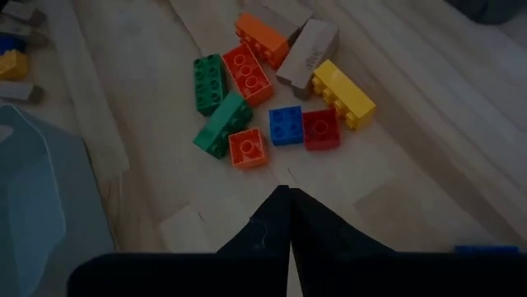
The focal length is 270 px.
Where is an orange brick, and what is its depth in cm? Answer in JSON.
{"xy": [268, 44], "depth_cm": 27.5}
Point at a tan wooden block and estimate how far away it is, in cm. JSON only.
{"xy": [314, 49], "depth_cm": 27.0}
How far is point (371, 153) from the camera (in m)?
0.251
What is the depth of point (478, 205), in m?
0.219
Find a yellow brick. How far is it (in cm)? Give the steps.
Location: (341, 93)
Endpoints: (333, 105), (353, 84)
Apparent size = √((353 − 333)² + (105 − 84)²) = 29 px
Real size ≈ 2.5 cm
Depth = focal length × real size / apparent size = 270 × 2.5 / 29 = 23.3 cm
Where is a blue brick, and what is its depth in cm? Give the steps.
Location: (284, 116)
Endpoints: (284, 108), (288, 143)
Apparent size = √((288 − 284)² + (143 − 108)²) = 35 px
Real size ≈ 3.5 cm
Depth = focal length × real size / apparent size = 270 × 3.5 / 35 = 27.0 cm
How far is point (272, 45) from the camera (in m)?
0.273
